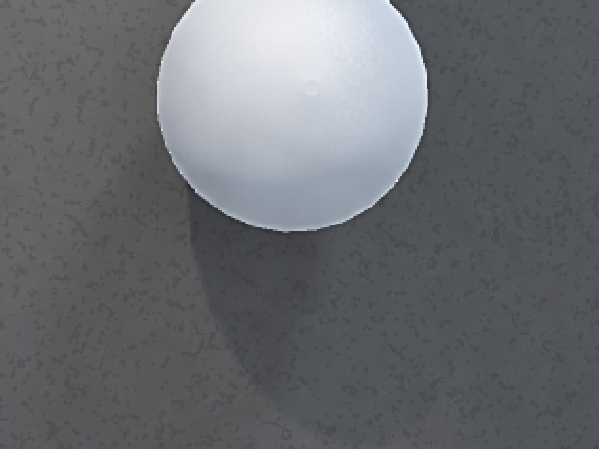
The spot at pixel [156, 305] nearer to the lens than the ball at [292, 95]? No
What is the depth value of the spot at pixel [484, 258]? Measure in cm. I'd say 28.8 cm.
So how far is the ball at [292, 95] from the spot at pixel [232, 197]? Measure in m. Somewhere around 0.027 m.
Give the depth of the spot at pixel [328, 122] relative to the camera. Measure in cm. Somewhere near 22.5 cm.
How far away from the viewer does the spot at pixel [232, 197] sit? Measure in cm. Somewhere near 23.7 cm.
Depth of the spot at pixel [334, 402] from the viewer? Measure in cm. 28.5 cm.
